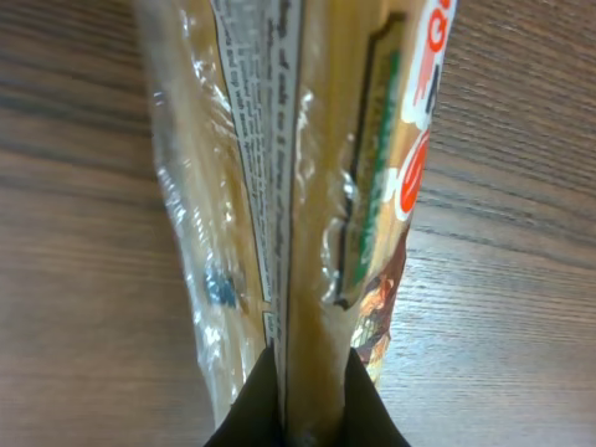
Input: distance from camera to the spot at (541, 30)? (in mm)
Output: 115 mm.
Input: What distance separates the spot at (533, 198) from the camera? (in mm)
Output: 143 mm.
Input: What distance separates the spot at (541, 30) from the spot at (145, 391)? (in mm)
Output: 176 mm.
Input: distance the spot at (145, 271) and the spot at (427, 275)
(in mm)
Output: 98 mm.
Input: Compare the depth of the spot at (145, 271) and the spot at (427, 275). Which is farther?
Output: The spot at (427, 275).
Input: what depth is the spot at (385, 371) at
(in mm)
Output: 170 mm.
Input: distance from the spot at (533, 198) to the spot at (385, 371)? (in mm)
Output: 91 mm.
